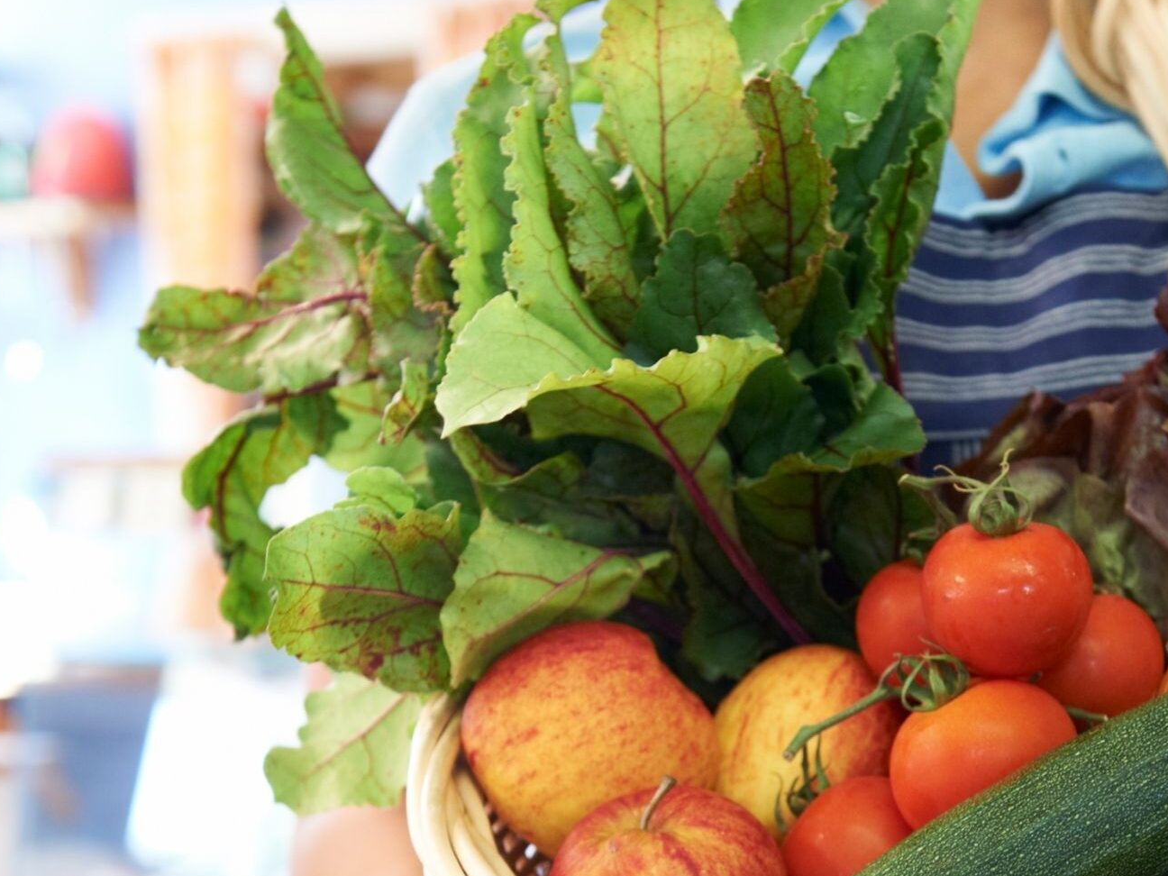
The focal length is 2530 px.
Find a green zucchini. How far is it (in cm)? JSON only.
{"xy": [1117, 816], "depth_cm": 68.8}
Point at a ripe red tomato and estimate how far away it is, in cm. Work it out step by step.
Pixel: (971, 745)
Edge pixels: (891, 789), (1055, 698)
Size in the image = sqrt((1055 - 891)**2 + (789 - 698)**2) = 188 px
Real size ~ 5.3 cm
Depth = focal length * real size / size in the image = 2530 * 5.3 / 188 = 71.3 cm
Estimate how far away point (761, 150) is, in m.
0.731
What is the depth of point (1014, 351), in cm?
92.0
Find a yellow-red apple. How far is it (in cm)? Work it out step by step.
Pixel: (579, 726)
Edge pixels: (464, 756), (702, 701)
Size in the image = sqrt((702 - 464)**2 + (756 - 701)**2) = 244 px
Real size ~ 7.3 cm
Depth = focal length * real size / size in the image = 2530 * 7.3 / 244 = 75.7 cm
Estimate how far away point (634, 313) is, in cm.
76.5
